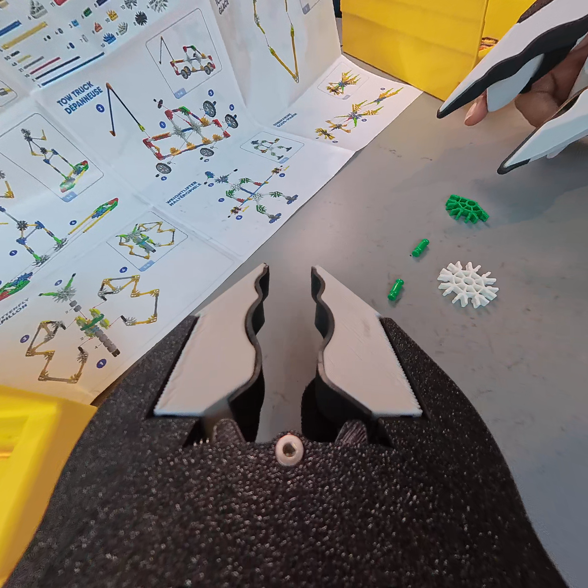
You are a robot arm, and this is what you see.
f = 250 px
Depth estimate for the spot at 503,197, please. Round it. -> From the lens, the spot at 503,197 is about 0.23 meters away.
the depth at the spot at 148,310? Round it. -> From where the picture was taken, the spot at 148,310 is about 0.20 meters away.
What's the depth of the spot at 264,360 in this frame? Round it. -> Looking through the camera, the spot at 264,360 is about 0.17 meters away.
i need the depth for the spot at 170,288
Round it. -> The depth at the spot at 170,288 is 0.21 meters.
